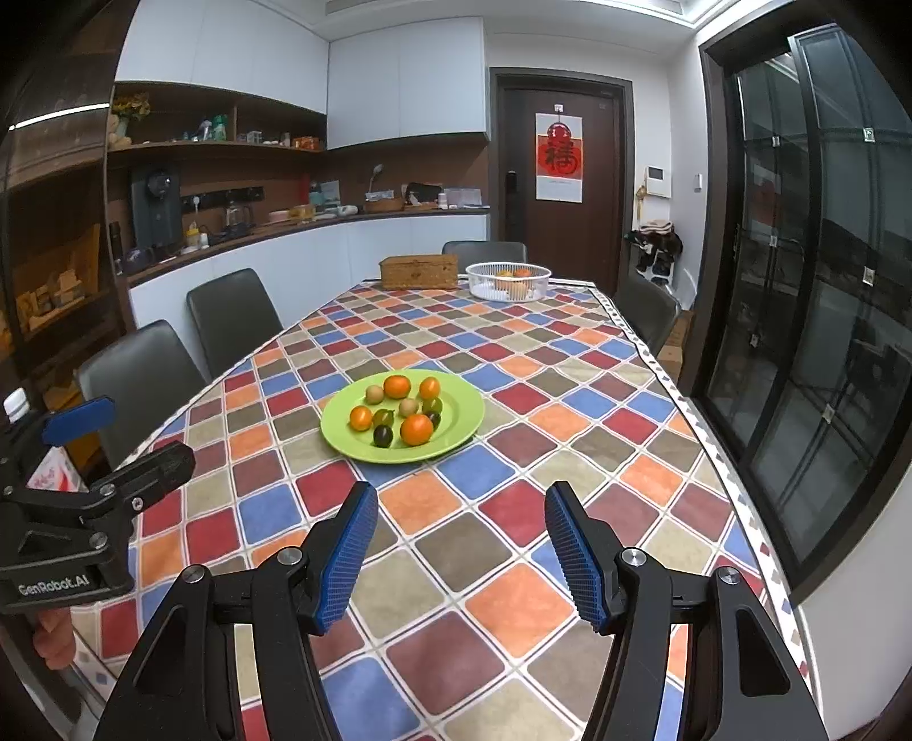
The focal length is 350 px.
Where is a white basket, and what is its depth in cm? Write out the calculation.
Location: (509, 281)
Endpoints: (466, 278), (548, 285)
Span in pixels = sqrt((548 - 466)**2 + (285 - 278)**2) = 82 px
Physical span ~ 23.9 cm
Depth = focal length * physical span / span in pixels = 350 * 23.9 / 82 = 102.0 cm
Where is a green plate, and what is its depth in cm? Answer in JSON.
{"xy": [462, 408], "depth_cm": 48.1}
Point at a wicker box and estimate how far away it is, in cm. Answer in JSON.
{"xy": [419, 272], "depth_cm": 110.2}
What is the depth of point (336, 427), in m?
0.44
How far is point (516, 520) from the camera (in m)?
0.33
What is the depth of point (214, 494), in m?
0.34
